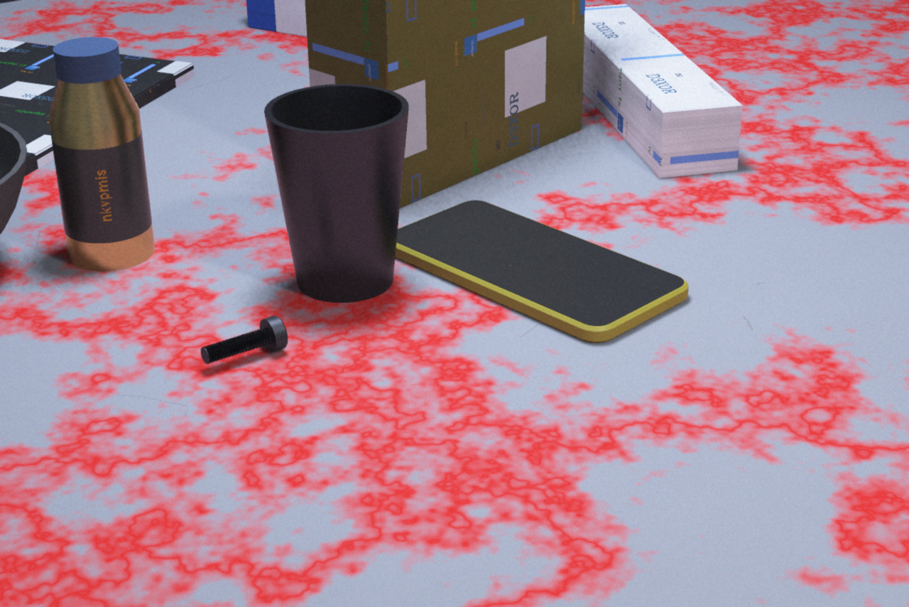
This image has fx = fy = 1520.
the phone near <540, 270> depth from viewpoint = 0.718 m.
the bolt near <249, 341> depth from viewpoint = 0.657 m.
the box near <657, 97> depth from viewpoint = 0.839 m.
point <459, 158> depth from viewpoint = 0.828 m.
